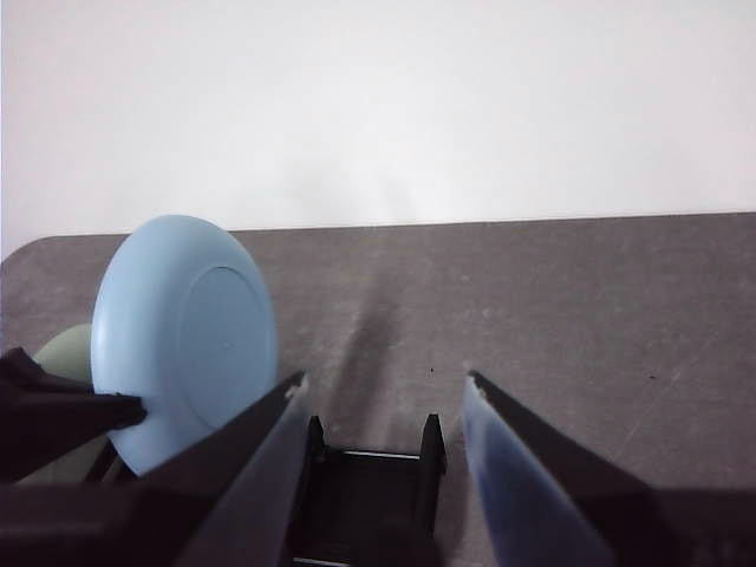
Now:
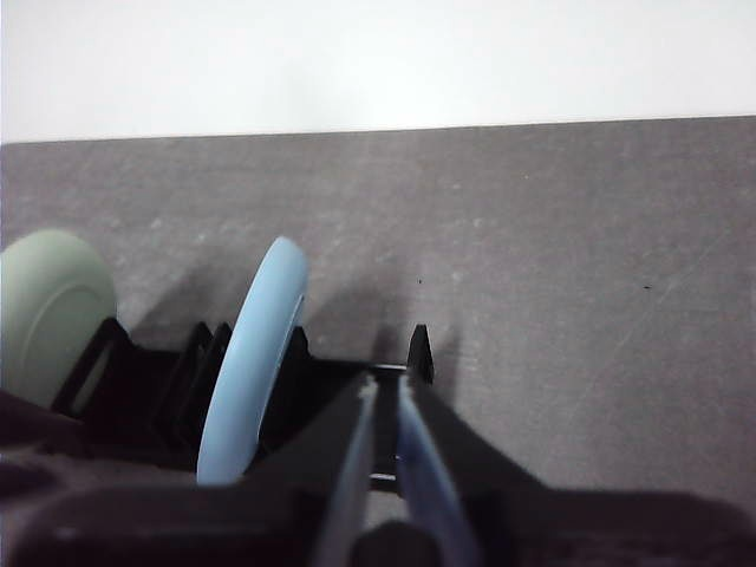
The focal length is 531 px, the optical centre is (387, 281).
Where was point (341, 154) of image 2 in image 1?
[357, 247]
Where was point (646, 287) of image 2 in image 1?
[652, 377]
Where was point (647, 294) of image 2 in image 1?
[654, 384]
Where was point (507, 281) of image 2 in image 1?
[516, 370]
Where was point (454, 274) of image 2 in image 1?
[464, 363]
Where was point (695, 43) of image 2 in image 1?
[683, 148]
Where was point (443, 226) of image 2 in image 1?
[453, 316]
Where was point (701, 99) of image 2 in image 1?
[693, 198]
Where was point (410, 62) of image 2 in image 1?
[420, 166]
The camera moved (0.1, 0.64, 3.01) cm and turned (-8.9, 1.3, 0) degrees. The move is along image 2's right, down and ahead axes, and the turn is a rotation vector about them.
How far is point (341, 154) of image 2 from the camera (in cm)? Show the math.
Match in image 1: (357, 247)
Lens distortion: small
With the camera's turn undone = (357, 247) rotated by (8.9, -1.3, 0) degrees = (344, 163)
Disparity in y = 163 - 154 = 9 px, too small to triangulate
Estimated depth ≈ 75.6 cm
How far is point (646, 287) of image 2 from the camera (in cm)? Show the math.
Match in image 1: (652, 377)
Lens distortion: small
With the camera's turn undone = (652, 377) rotated by (8.9, -1.3, 0) degrees = (633, 293)
Disparity in x = 633 - 646 = -13 px
Pixels from centre = 633 - 387 = 246 px
Depth = (focal length × move right - pixels from centre × move ahead) / disparity = (531 × 0.1 - 246 × 3.01) / (-13) = (53.1 - 740.46) / (-13) = -687.36 / (-13) = 52.9 cm
